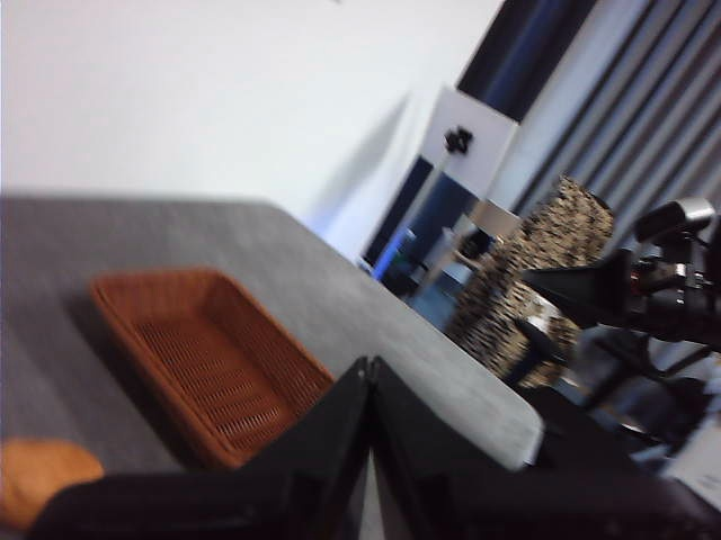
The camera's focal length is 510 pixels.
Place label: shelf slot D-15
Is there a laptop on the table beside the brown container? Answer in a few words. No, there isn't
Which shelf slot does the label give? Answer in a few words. D-15
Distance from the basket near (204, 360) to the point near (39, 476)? 25.7 cm.
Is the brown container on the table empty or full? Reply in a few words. It is empty
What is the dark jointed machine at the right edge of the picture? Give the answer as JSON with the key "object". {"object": "robot arm"}
